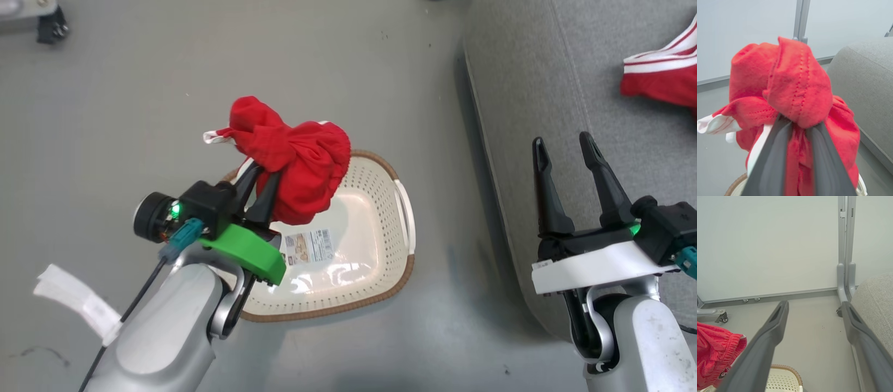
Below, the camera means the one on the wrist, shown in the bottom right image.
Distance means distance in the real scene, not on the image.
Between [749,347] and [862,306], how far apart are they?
14.18 inches

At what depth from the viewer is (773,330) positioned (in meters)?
0.083

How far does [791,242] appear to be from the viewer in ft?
2.295

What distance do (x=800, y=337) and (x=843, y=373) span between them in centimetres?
25.5

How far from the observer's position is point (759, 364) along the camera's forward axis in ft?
0.210

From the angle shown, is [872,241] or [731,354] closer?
[731,354]

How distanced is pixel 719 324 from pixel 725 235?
533mm

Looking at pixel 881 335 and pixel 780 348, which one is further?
pixel 780 348

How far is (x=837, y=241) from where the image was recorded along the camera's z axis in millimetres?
672

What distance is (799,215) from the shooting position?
620 millimetres

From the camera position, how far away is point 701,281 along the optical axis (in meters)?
0.891

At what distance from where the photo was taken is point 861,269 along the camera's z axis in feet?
2.416

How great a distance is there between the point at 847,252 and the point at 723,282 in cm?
76.7

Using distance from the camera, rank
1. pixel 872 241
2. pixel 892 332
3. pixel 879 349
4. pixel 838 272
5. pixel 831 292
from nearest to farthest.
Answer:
1. pixel 879 349
2. pixel 892 332
3. pixel 872 241
4. pixel 838 272
5. pixel 831 292

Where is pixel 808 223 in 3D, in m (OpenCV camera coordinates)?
(0.067, -0.340, 0.638)

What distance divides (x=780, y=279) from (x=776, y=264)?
9.8 cm

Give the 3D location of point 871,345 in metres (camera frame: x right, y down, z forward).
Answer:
(0.040, 0.027, 0.066)

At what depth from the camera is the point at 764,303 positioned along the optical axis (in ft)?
3.161

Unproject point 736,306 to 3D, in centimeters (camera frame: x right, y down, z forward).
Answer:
(-41.4, 8.7, 100.6)

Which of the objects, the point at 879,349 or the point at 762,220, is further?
the point at 762,220

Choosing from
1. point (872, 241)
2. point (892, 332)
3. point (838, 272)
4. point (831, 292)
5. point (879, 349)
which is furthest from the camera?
point (831, 292)

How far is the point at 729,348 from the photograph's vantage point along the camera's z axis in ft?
0.823

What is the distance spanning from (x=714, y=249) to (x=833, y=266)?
2.151 feet
